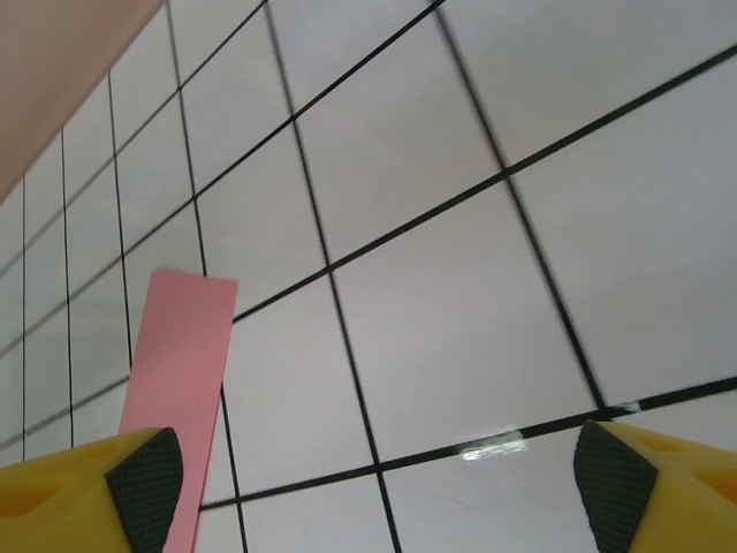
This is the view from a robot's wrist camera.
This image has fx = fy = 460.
Q1. Tell me how far the end effector's fingertips are from the pink paper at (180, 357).
A1. ~24.8 centimeters

